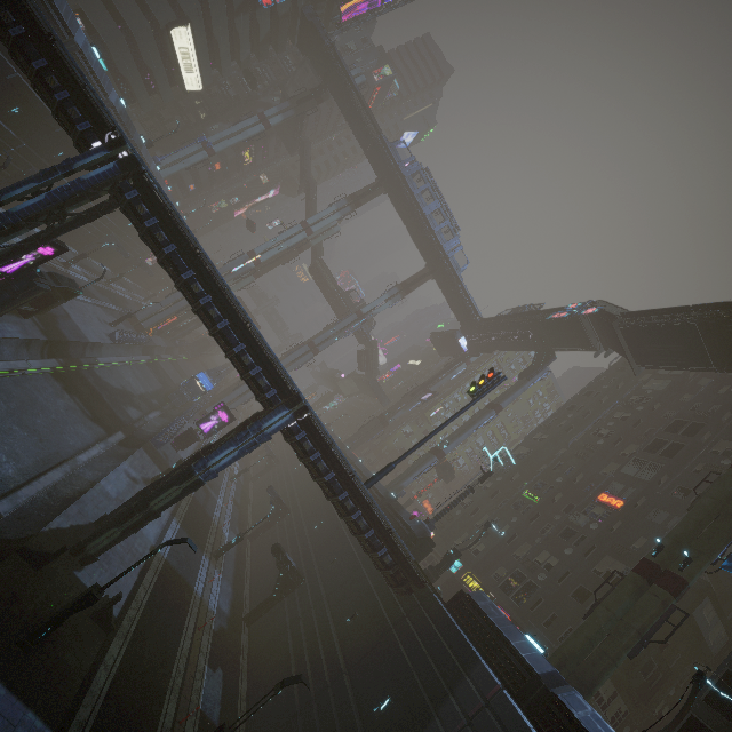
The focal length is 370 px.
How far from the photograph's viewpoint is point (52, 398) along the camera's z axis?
24.2 meters

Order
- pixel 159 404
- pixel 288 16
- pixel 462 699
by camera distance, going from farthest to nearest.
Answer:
1. pixel 288 16
2. pixel 159 404
3. pixel 462 699

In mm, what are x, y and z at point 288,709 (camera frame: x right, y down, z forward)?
(-3952, 17593, 18734)

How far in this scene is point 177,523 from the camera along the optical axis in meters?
26.5

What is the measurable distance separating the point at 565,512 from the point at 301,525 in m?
24.9

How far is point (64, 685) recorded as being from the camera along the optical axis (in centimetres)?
1238

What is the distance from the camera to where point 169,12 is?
39406mm

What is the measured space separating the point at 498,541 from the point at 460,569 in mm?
4789

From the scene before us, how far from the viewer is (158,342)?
186 feet

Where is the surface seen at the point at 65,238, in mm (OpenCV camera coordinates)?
(-36119, -15342, 44031)

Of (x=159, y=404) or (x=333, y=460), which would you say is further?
(x=159, y=404)

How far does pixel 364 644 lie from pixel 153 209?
79.9 ft

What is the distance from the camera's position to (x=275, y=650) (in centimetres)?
2316

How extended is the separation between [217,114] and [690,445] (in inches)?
3019

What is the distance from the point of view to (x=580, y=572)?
28391 mm

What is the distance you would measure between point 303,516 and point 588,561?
25.3m

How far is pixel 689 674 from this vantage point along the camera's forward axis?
2816 centimetres

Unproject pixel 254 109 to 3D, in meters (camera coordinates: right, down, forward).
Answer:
(-19.25, -44.33, 63.19)

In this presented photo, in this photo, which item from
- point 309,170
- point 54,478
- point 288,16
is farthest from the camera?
point 309,170

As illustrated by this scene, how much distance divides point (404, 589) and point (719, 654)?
25.8 metres

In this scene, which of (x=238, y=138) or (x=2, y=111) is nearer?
(x=2, y=111)

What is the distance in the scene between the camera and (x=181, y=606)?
2078cm

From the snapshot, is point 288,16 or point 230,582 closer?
point 230,582
